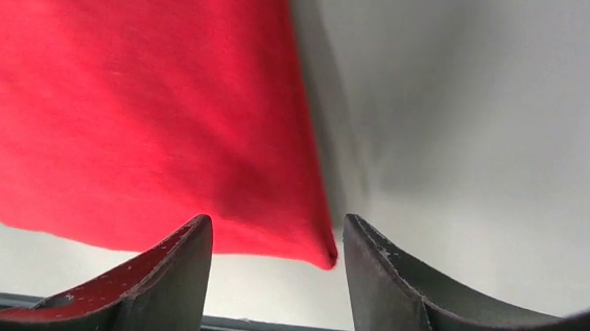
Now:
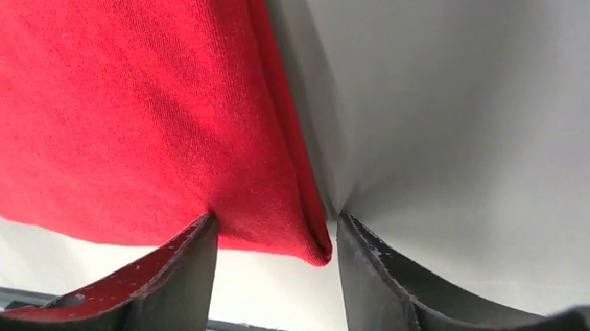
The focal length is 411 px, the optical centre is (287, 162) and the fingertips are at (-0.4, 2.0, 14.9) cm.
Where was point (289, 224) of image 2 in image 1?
[297, 230]
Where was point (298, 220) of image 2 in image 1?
[307, 227]
